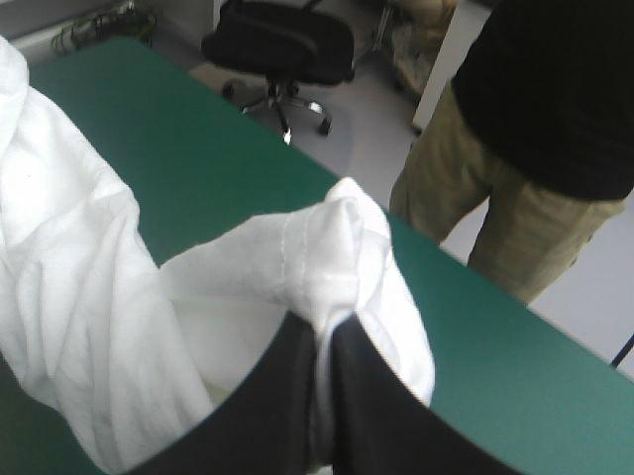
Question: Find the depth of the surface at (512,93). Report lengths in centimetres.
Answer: Approximately 73.4 centimeters.

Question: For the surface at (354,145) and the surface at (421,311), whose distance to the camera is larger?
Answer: The surface at (354,145).

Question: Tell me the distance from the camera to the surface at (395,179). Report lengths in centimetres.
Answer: Approximately 203.9 centimeters.

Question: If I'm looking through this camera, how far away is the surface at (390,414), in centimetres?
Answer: Approximately 7.5 centimeters.

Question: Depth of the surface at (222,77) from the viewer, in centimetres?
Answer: Approximately 220.4 centimeters.

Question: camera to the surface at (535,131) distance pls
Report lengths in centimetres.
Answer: Approximately 73.2 centimeters.

